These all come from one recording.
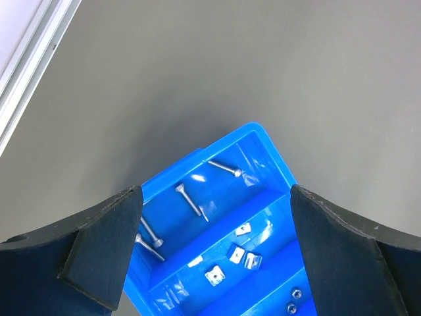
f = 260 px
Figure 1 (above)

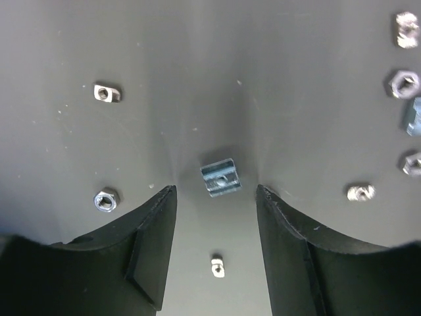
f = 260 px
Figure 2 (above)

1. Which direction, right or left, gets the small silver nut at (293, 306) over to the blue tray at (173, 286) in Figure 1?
Left.
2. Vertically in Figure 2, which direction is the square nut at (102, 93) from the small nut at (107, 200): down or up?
Up.
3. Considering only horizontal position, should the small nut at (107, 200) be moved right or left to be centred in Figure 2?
Right.
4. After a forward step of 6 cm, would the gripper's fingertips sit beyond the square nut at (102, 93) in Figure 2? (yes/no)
Yes.
